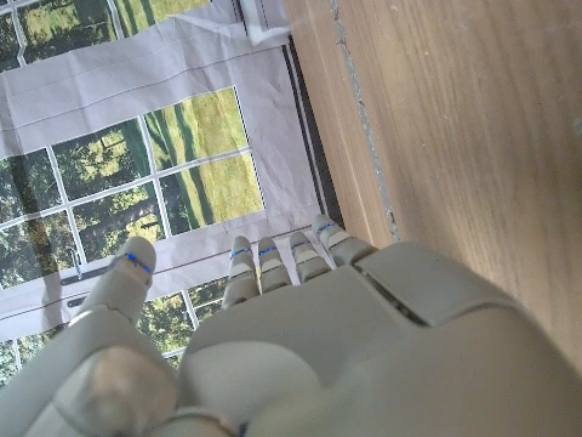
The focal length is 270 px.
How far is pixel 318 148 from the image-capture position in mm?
552

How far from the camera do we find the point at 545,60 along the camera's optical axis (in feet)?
0.34

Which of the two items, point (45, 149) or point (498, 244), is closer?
point (498, 244)

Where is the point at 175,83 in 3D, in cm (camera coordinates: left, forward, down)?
(22.7, 51.4, -24.1)

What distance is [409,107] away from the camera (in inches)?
7.81

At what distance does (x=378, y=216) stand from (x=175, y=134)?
405mm

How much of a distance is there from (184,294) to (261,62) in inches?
17.50

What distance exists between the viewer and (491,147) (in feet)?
0.46

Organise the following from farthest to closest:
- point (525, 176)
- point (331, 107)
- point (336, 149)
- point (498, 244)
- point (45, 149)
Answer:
point (45, 149), point (336, 149), point (331, 107), point (498, 244), point (525, 176)

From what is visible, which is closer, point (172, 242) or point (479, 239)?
point (479, 239)

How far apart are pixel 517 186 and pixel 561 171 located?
21mm

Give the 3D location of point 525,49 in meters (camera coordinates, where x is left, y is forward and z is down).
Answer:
(-0.086, 0.111, -0.058)

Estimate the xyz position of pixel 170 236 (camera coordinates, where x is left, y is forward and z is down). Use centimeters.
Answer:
(23.7, 50.9, 3.2)

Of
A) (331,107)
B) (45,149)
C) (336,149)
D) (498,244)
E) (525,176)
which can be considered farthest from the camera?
(45,149)

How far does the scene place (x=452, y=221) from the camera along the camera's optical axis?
18.6cm

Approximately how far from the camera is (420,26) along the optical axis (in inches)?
6.45

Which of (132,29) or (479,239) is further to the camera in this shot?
(132,29)

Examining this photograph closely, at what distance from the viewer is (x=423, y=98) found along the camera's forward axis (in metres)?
0.18

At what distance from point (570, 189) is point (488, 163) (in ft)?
0.12

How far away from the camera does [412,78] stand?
0.606 ft

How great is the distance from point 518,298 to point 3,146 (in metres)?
0.79

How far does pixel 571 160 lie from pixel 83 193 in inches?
26.00

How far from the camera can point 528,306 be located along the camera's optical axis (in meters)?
0.14
